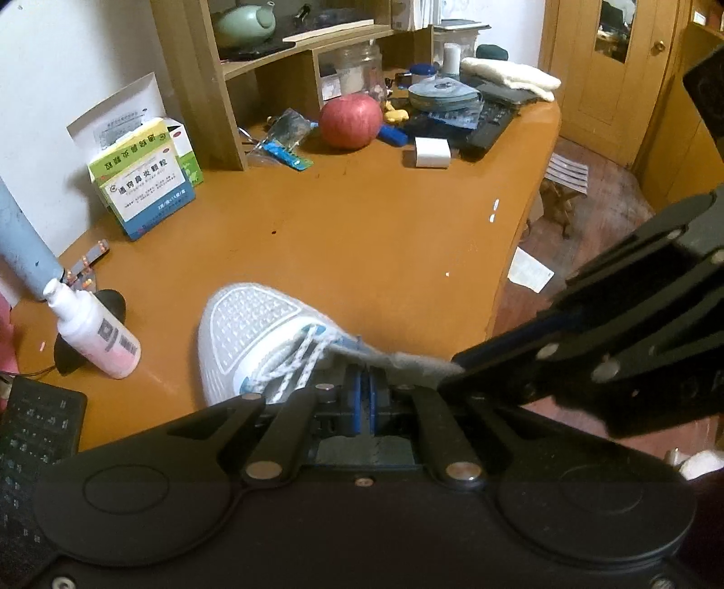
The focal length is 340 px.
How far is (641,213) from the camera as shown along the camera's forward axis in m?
1.466

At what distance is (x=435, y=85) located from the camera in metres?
0.450

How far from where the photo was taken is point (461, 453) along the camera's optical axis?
66 millimetres

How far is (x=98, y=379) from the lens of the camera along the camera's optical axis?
24.1cm

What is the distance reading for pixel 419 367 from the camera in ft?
0.432

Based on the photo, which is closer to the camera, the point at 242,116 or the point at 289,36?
the point at 289,36

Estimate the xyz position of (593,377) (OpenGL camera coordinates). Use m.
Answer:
(0.053, -0.020, -0.063)

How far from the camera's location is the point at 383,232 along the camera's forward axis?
1.070ft

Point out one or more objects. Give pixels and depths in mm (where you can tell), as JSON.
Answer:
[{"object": "white speckled lace", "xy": [298, 363]}, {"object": "orange wooden counter", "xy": [362, 236], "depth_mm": 324}]

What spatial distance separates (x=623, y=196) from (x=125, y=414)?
234.4 centimetres

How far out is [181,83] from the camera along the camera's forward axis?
0.356m

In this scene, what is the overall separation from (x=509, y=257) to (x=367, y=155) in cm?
22.6

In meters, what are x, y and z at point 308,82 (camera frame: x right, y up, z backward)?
(-0.082, 0.311, -0.425)

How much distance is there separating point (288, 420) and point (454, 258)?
248 mm

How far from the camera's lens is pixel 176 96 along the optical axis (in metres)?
0.391

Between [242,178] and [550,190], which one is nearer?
[242,178]

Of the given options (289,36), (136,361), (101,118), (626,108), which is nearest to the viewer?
(136,361)

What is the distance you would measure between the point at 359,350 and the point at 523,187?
1.067 feet
